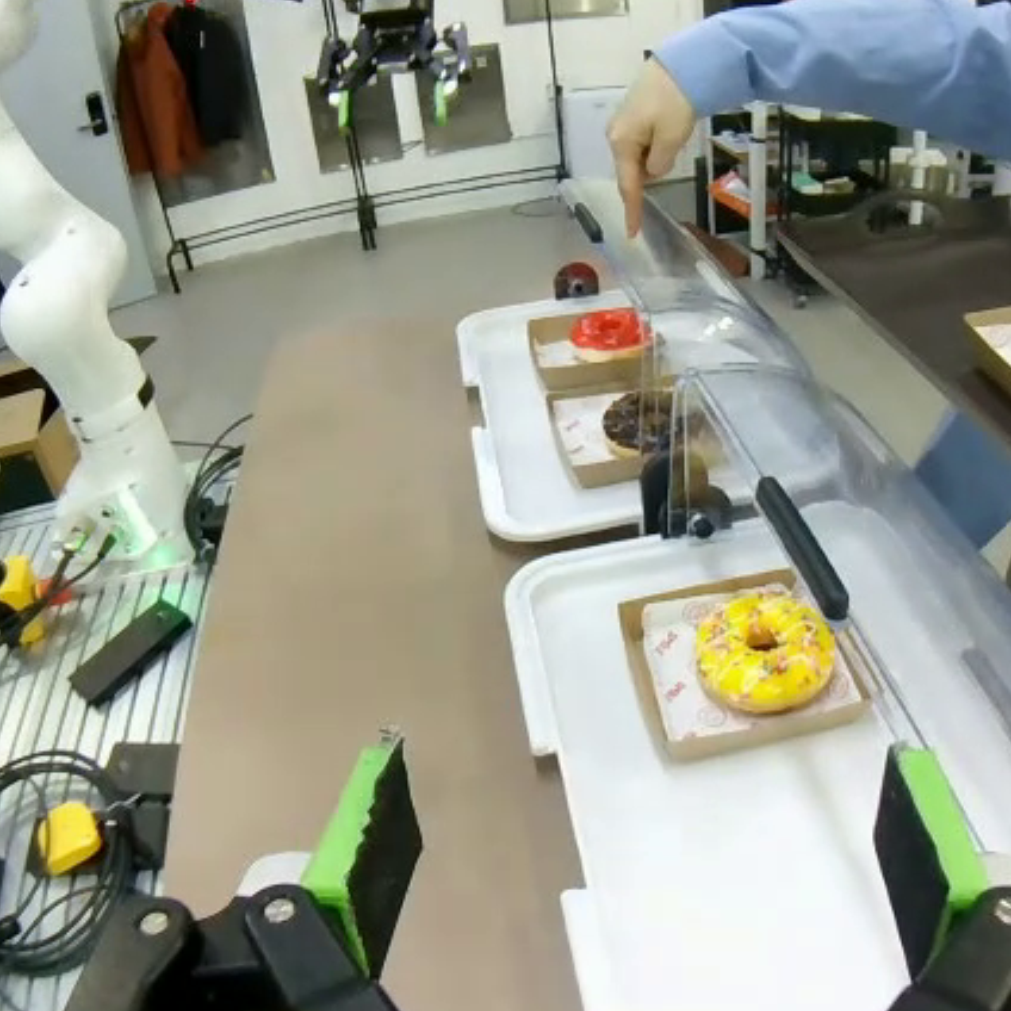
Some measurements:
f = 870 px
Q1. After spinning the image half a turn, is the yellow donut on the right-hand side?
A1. no

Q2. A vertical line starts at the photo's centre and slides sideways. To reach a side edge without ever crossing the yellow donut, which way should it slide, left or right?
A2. left

